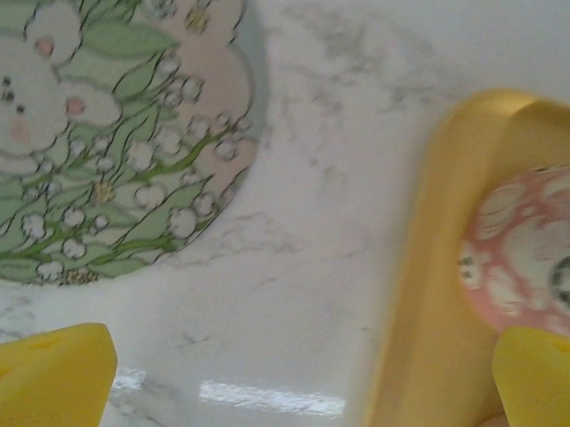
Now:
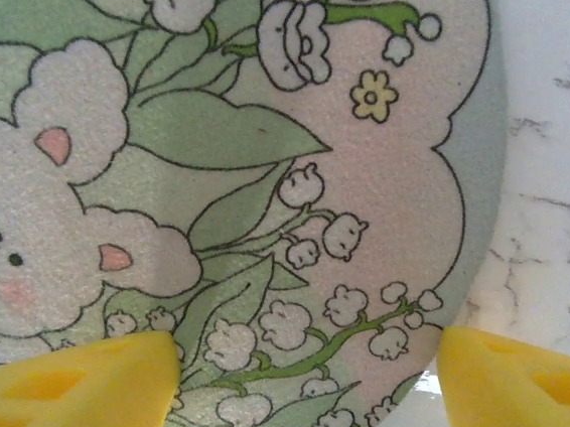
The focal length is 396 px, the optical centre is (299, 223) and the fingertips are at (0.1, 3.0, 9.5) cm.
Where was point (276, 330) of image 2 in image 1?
[164, 144]
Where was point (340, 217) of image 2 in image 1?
[189, 78]
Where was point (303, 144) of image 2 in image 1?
[167, 43]
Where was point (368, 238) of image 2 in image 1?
[204, 89]
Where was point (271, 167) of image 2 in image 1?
[153, 55]
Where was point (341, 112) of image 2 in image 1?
[182, 28]
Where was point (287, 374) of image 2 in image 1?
[172, 170]
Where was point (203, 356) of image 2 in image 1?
[125, 162]
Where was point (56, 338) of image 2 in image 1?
[41, 155]
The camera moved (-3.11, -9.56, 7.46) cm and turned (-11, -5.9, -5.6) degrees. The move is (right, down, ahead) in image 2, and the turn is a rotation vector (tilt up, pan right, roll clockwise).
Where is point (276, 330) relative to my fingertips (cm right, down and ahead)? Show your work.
Same point in image 1: (164, 144)
Lens distortion: small
Corrected for the turn = (164, 144) rotated by (11, 5.9, 5.6) degrees = (214, 53)
Parallax in y = 53 - 330 = -277 px
Pixels from centre = 53 - 223 = -170 px
Depth = (focal length * move down - pixels from centre * move ahead) / parallax = (396 * (-9.56) - (-170) * 7.46) / (-277) = (-3785.76 - (-1268.2)) / (-277) = -2517.56 / (-277) = 9.1 cm
Right of the camera = (x - centre x) * depth / focal length = (276 - 299) * 9.1 / 396 = -0.5 cm
Down from the camera = (y - centre y) * depth / focal length = (330 - 223) * 9.1 / 396 = 2.5 cm
Offset = (right, down, depth) - fingertips = (-0.5, 2.5, 9.1) - (0.1, 3.0, 9.5) = (-0.6, -0.5, -0.4) cm
Is that point where the fingertips would close? yes
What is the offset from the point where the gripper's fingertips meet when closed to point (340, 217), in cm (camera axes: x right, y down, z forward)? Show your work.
Same point in image 1: (189, 78)
Lens distortion: small
Corrected for the turn = (189, 78) rotated by (11, 5.9, 5.6) degrees = (243, -21)
Parallax in y = -21 - 217 = -238 px
Pixels from centre = -21 - 223 = -244 px
Depth = (focal length * move down - pixels from centre * move ahead) / parallax = (396 * (-9.56) - (-244) * 7.46) / (-238) = (-3785.76 - (-1820.24)) / (-238) = -1965.52 / (-238) = 8.3 cm
Right of the camera = (x - centre x) * depth / focal length = (340 - 299) * 8.3 / 396 = 0.9 cm
Down from the camera = (y - centre y) * depth / focal length = (217 - 223) * 8.3 / 396 = -0.1 cm
Offset = (right, down, depth) - fingertips = (0.9, -0.1, 8.3) - (0.1, 3.0, 9.5) = (0.8, -3.1, -1.2) cm
Is that point where the fingertips would close? no
